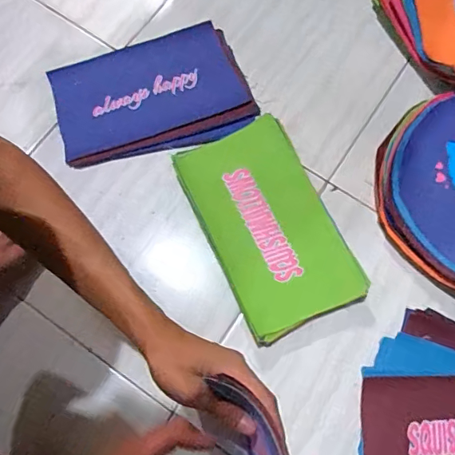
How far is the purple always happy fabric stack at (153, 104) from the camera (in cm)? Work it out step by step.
Edge pixels: (58, 128), (241, 70)
Actual size: about 30.4 cm
Apparent size = sqrt((241 - 58)^2 + (128 - 70)^2) = 192 px
Focal length: about 450 px
Depth = focal length * actual size / apparent size = 450 * 30.4 / 192 = 71.2 cm
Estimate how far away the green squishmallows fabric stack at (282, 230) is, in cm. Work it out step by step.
Edge pixels: (225, 138), (316, 317)
Actual size: about 28.7 cm
Apparent size = sqrt((316 - 225)^2 + (317 - 138)^2) = 201 px
Depth = focal length * actual size / apparent size = 450 * 28.7 / 201 = 64.3 cm
